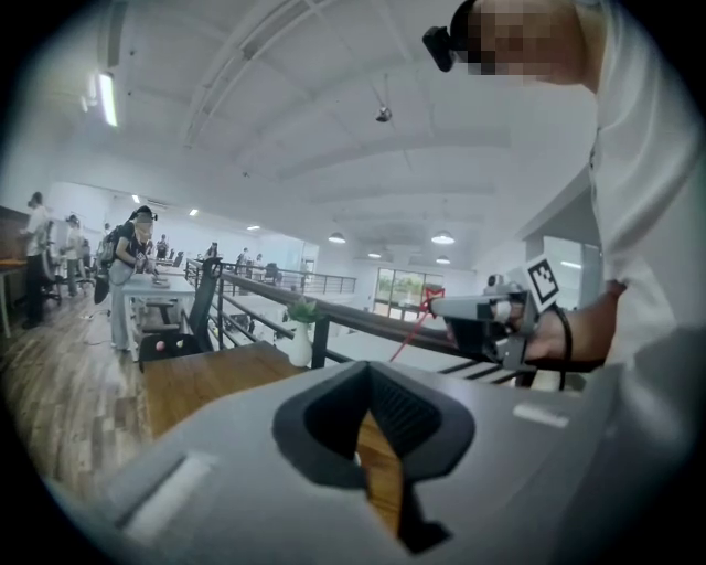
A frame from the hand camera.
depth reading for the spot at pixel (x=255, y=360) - 2.0 feet
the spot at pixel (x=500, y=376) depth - 4.8 feet
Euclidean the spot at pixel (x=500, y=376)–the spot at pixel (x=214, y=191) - 20.3 feet
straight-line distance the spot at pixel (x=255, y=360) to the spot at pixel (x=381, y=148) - 12.1 feet
